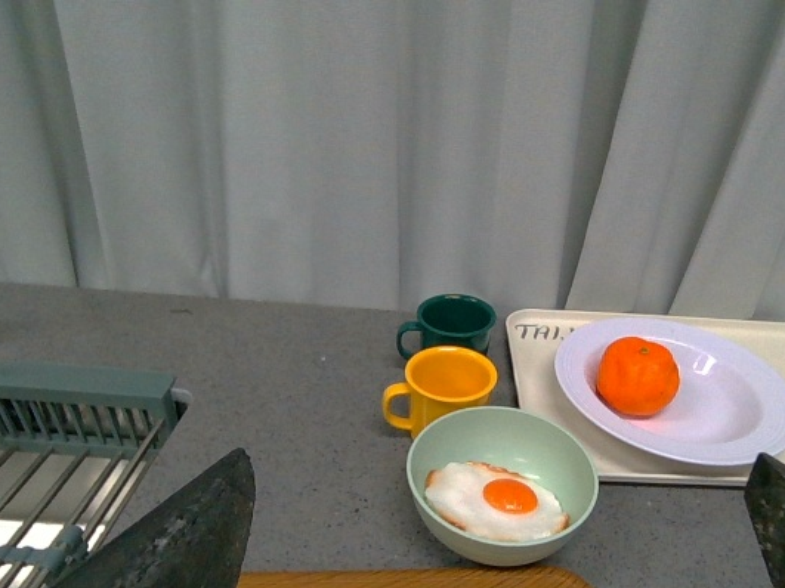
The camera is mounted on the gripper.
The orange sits 52.8 centimeters from the camera.
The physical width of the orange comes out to 7.3 centimeters.
